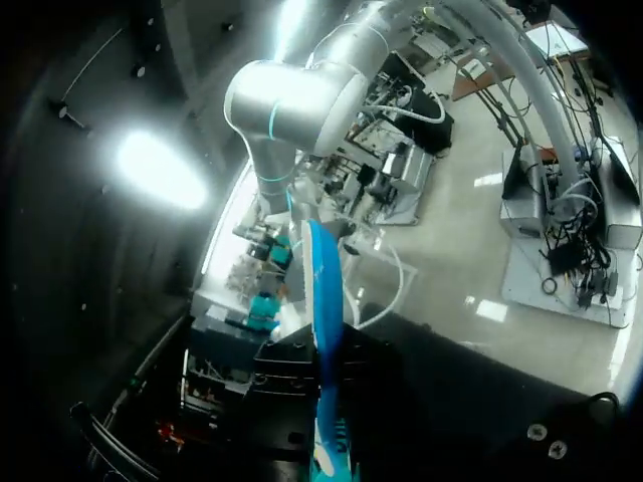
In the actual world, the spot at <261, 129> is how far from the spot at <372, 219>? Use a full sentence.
As the crow flies, the spot at <261, 129> to the spot at <372, 219> is 219 cm.
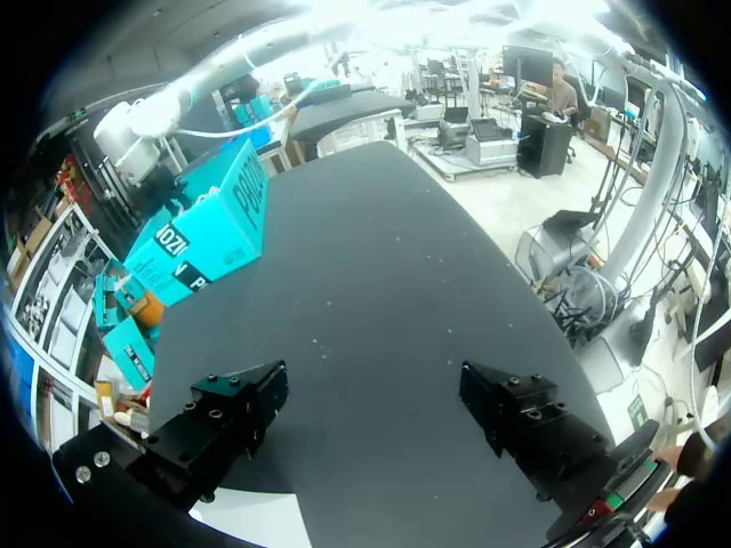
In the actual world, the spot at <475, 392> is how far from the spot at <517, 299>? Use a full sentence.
As the crow flies, the spot at <475, 392> to the spot at <517, 299> is 23 cm.
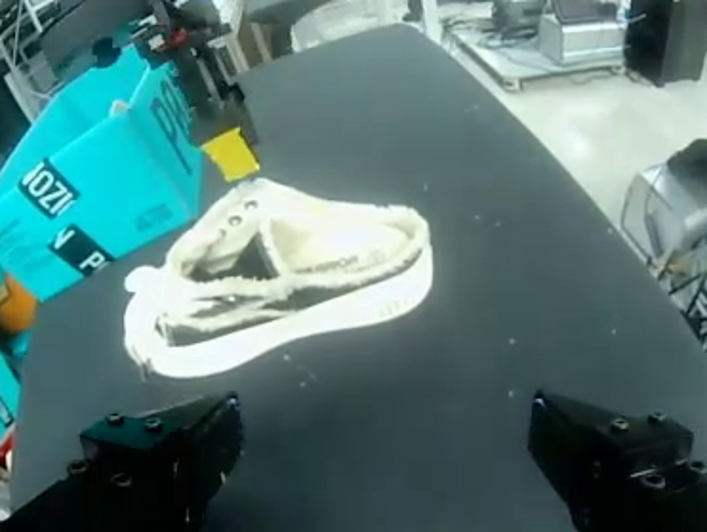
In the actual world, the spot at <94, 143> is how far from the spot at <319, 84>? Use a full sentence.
As the crow flies, the spot at <94, 143> to the spot at <319, 84> is 35 cm.
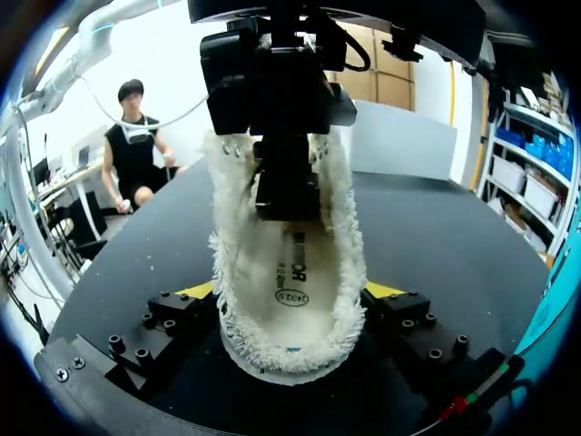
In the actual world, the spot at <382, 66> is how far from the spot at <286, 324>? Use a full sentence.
As the crow flies, the spot at <382, 66> to the spot at <286, 324> is 173 cm.
